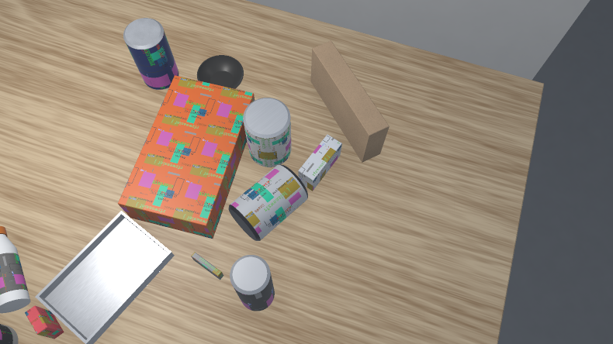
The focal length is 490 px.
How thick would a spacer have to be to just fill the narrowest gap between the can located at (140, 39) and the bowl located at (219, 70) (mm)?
38

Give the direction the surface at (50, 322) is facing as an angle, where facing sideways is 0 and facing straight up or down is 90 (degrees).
0

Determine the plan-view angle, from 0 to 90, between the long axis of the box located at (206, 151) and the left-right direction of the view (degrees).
76

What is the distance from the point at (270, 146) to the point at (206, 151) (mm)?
105

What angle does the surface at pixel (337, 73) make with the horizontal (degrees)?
0

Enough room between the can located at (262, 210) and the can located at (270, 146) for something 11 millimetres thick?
yes

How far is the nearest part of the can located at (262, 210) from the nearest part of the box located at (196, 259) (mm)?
70

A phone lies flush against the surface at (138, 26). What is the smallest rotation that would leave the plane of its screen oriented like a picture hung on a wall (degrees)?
90

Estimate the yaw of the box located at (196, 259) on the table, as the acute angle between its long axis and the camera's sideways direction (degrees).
35

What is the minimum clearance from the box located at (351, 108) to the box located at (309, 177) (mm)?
27

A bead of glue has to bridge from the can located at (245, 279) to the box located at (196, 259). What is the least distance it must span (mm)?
35

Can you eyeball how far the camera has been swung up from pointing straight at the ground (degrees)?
25

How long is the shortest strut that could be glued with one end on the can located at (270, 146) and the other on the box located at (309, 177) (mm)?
39

